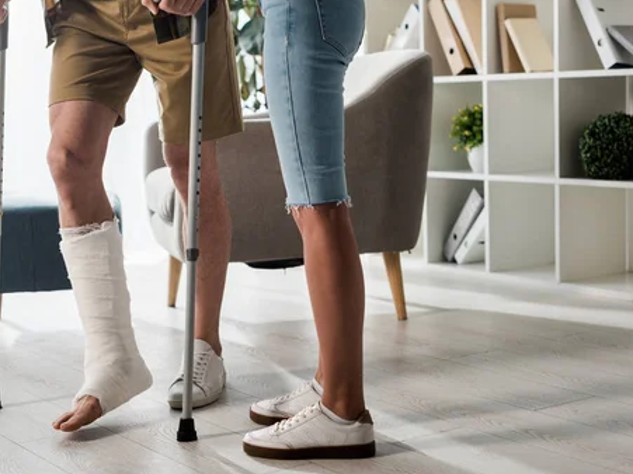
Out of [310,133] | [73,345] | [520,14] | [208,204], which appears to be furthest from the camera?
[520,14]

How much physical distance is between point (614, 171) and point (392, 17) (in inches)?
46.8

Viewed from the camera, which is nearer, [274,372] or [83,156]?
[83,156]

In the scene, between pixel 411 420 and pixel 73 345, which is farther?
pixel 73 345

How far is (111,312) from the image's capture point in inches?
79.3

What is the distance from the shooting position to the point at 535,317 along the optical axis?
3033mm

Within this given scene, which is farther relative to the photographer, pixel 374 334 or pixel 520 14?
pixel 520 14

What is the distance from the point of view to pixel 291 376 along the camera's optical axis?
244 cm

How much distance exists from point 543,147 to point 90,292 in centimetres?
221

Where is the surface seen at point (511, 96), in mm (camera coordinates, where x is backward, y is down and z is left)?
(-3741, -466, -644)

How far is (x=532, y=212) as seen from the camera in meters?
3.86

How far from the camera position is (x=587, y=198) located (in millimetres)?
3564

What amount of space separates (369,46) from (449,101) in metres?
0.38

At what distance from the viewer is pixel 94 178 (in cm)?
202

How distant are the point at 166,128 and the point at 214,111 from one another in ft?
0.32

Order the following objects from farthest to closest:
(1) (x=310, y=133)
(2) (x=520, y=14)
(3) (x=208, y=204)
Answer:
1. (2) (x=520, y=14)
2. (3) (x=208, y=204)
3. (1) (x=310, y=133)

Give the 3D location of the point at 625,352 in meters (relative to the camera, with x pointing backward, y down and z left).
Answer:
(-2.57, 0.26, -0.70)

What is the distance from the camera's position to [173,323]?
3.11 m

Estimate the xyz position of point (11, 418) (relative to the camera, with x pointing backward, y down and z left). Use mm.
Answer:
(-2130, 345, 578)

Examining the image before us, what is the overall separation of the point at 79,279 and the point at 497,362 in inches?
38.6

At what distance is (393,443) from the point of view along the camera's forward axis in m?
1.89

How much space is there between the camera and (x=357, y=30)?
1.79 m

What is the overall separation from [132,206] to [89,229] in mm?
2689
